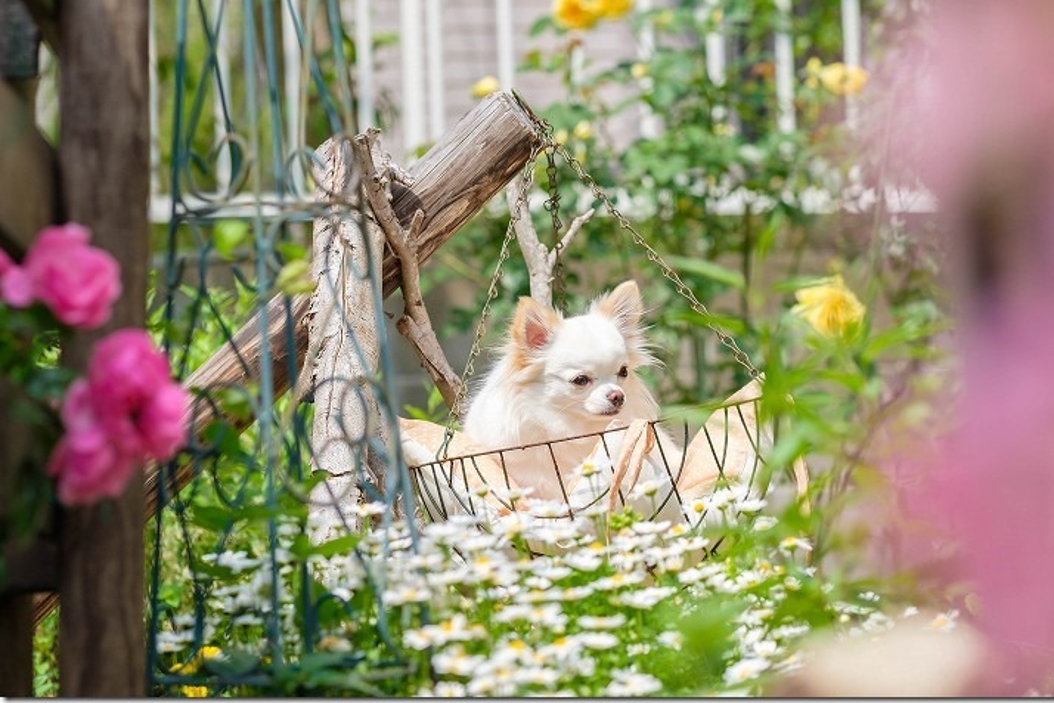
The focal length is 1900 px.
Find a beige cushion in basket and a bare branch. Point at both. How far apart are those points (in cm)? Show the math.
Beige cushion in basket: at (724, 452), depth ≈ 208.8 cm
Bare branch: at (409, 278), depth ≈ 206.5 cm
Difference in the image plane ≈ 39.2 cm
Depth difference = 208.8 - 206.5 = 2.3 cm
Distance = sqrt(difference in the image plane^2 + depth difference^2) = sqrt(39.2^2 + 2.3^2) = 39.3 cm
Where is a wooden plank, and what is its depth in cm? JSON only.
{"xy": [443, 207], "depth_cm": 205.6}
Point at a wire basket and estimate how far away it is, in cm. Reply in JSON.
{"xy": [605, 470], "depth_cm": 202.4}
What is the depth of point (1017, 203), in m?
0.966
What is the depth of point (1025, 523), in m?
0.984
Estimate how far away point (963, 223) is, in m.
0.966
